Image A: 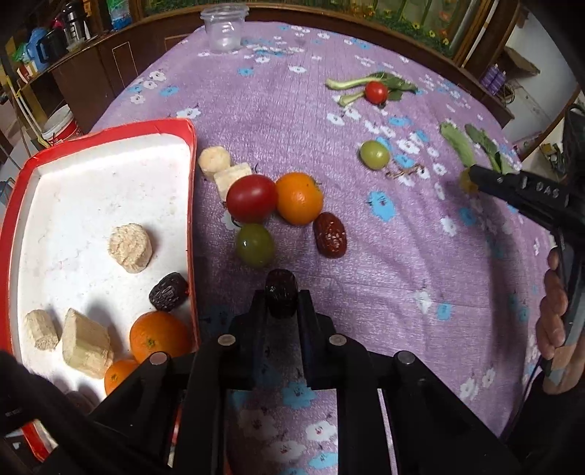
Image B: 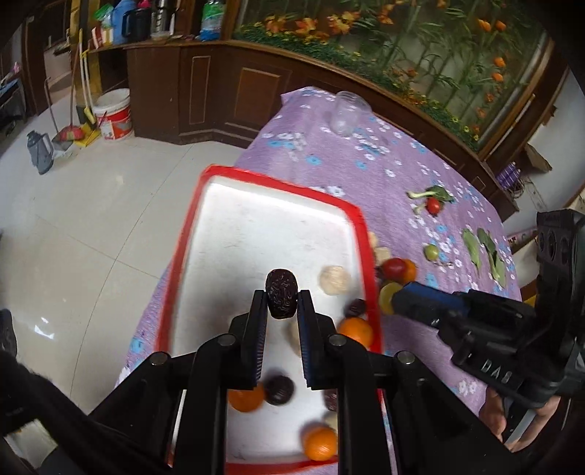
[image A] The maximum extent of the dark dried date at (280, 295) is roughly 28 millimetres.
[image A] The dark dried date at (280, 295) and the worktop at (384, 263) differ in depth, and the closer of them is the dark dried date.
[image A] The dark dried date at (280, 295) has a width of 17 millimetres.
